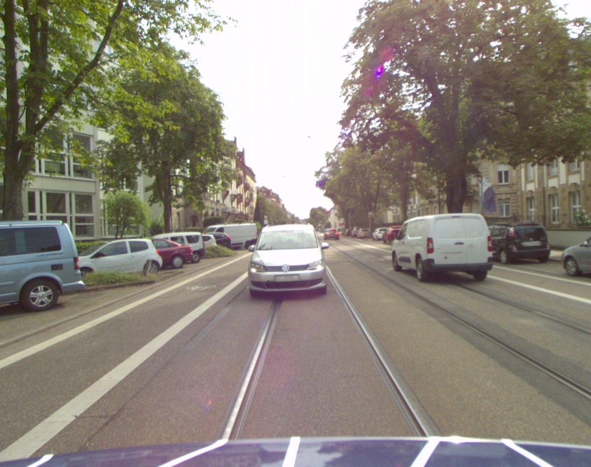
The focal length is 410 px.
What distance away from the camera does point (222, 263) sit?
22015mm

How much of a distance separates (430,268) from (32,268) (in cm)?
911

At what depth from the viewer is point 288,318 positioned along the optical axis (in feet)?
25.4

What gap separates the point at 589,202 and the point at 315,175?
4730 centimetres

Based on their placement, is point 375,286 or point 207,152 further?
point 207,152

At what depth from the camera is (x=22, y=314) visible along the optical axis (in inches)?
369

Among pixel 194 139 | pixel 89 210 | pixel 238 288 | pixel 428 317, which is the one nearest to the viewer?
pixel 428 317

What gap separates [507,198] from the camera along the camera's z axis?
4445 centimetres

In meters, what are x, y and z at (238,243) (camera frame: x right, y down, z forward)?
(-4.81, 0.81, 35.10)

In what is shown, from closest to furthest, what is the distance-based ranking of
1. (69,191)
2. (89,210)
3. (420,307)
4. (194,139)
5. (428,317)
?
(428,317), (420,307), (194,139), (69,191), (89,210)

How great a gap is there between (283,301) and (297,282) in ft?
2.69

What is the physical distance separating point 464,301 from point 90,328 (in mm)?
7489

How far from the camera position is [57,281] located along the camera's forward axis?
900 centimetres

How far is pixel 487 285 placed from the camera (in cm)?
1101

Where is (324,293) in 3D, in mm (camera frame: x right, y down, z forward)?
(673, 1372, 9424)

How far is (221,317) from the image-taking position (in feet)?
26.5

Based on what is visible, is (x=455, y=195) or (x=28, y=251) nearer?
(x=28, y=251)

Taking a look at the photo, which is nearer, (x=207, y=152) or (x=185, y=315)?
(x=185, y=315)

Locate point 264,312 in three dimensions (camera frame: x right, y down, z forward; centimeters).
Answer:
(-62, 161, 837)

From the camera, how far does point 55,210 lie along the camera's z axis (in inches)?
1106

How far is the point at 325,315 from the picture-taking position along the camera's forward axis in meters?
7.98

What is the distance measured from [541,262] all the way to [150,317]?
14.8 m

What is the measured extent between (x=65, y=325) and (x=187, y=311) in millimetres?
2283
